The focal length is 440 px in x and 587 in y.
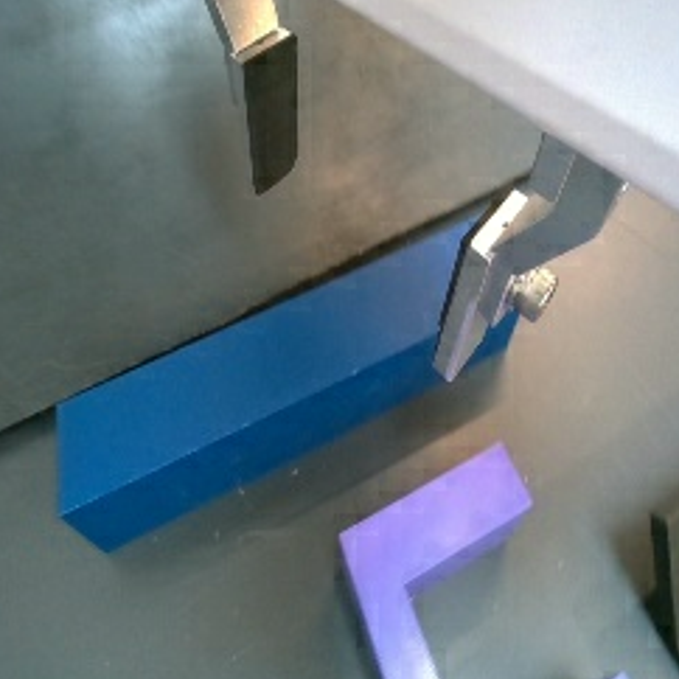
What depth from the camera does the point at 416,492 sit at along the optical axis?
0.161 metres

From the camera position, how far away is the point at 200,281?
218 millimetres

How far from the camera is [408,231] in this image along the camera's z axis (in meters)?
0.253

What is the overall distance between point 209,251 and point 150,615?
0.125 metres

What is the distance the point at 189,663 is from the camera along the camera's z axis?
6.49 inches

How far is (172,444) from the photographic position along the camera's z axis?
0.539 feet

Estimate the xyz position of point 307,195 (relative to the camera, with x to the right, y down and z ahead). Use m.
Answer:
(-0.017, -0.057, 0.229)

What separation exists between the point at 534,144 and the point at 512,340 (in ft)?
0.337

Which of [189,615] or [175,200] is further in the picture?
[175,200]

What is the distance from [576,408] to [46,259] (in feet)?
0.831

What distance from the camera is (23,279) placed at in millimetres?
197

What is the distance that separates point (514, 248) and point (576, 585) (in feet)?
0.402

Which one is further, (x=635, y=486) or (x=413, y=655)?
(x=635, y=486)

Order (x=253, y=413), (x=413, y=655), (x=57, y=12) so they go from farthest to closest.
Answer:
(x=57, y=12), (x=253, y=413), (x=413, y=655)

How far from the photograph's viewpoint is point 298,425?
183mm

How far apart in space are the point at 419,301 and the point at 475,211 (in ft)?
0.320

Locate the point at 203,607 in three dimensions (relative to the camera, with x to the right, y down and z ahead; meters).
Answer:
(-0.054, 0.081, 0.174)

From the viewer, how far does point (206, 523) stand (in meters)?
0.188

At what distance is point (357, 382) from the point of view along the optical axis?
18.2cm

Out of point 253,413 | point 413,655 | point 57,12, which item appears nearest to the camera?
point 413,655

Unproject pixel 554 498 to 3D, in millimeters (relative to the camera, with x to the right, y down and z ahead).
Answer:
(92, 51, 190)

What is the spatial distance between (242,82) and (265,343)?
7.6 cm
